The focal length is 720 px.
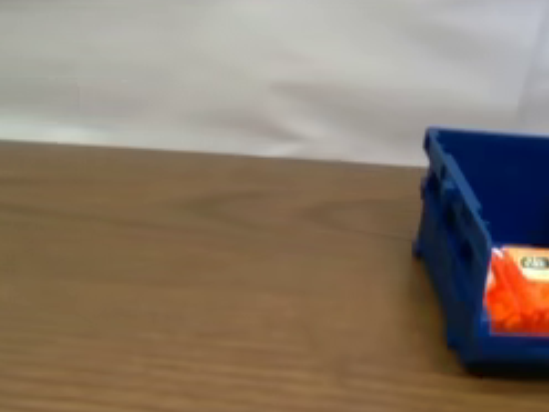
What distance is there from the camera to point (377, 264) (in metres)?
0.470

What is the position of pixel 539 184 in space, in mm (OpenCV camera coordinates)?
(172, -13, 475)

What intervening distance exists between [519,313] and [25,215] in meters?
0.324

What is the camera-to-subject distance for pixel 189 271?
1.459ft

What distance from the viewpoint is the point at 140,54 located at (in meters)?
0.560

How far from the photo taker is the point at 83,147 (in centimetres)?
59.6

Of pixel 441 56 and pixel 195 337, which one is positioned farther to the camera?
pixel 441 56

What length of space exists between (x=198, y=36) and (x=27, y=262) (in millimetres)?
220

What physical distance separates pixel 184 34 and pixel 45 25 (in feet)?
0.345

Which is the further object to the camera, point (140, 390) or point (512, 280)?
point (512, 280)

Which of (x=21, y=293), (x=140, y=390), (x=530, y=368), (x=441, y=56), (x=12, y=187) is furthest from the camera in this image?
(x=441, y=56)

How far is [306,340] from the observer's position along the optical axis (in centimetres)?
39.1

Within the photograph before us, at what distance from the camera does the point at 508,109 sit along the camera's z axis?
1.909 feet

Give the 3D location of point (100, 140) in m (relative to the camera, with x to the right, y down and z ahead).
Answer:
(-0.142, -0.053, 0.592)

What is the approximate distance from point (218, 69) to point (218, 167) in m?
0.076

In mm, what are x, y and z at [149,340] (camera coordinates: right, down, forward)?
(-67, 72, 379)

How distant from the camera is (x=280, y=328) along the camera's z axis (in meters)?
0.399

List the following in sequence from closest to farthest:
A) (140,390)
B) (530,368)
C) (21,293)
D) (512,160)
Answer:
(140,390) < (530,368) < (21,293) < (512,160)

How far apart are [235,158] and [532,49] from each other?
0.801 feet

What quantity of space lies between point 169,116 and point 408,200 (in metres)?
0.200

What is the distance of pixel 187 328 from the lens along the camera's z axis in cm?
39.2

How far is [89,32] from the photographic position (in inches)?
21.72

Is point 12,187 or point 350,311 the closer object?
point 350,311
